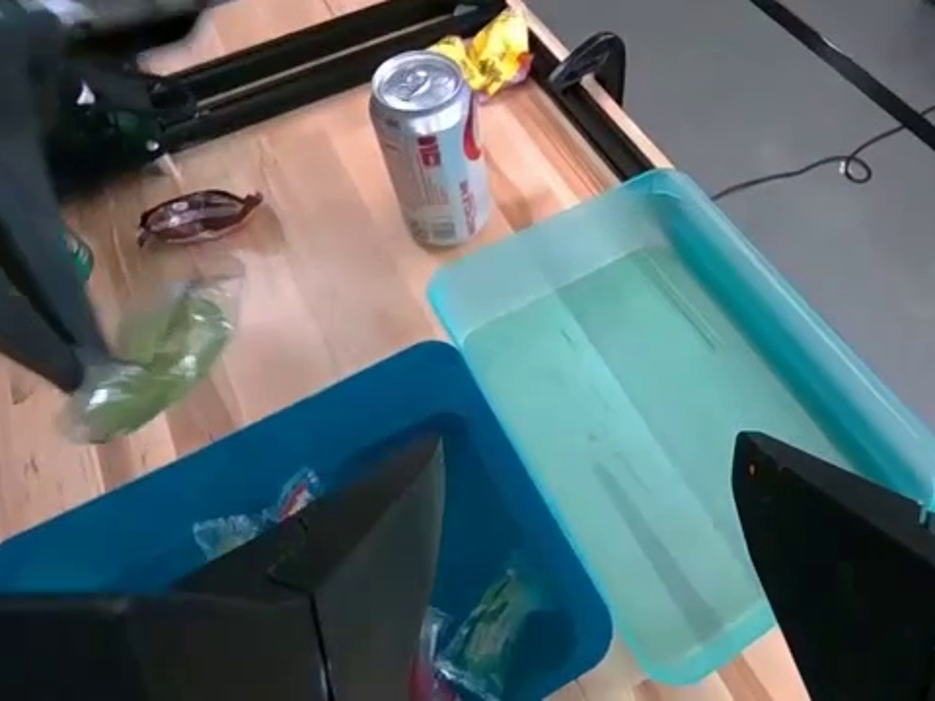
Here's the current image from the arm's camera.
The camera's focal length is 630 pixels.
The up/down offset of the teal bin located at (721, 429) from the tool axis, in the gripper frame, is 12.8 cm down.
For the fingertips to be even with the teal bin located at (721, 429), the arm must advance 25.6 cm.
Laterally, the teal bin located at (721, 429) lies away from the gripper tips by 10.3 cm right.
